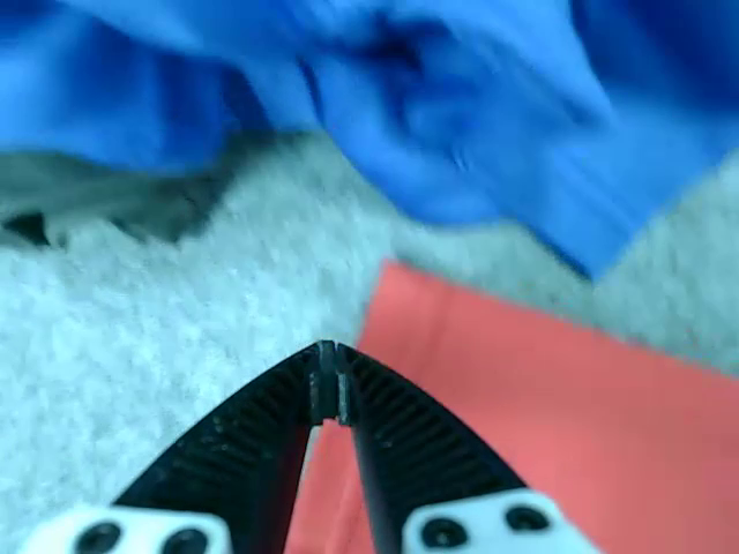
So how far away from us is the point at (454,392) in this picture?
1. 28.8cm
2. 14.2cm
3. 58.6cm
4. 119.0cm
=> 2
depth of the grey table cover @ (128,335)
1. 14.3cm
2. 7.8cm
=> 1
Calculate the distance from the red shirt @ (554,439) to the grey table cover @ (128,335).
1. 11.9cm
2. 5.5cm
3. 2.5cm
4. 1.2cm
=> 1
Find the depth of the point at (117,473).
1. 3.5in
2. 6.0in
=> 2
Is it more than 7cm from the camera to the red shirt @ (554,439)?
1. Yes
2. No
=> 1
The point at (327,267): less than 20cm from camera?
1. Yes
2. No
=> 1
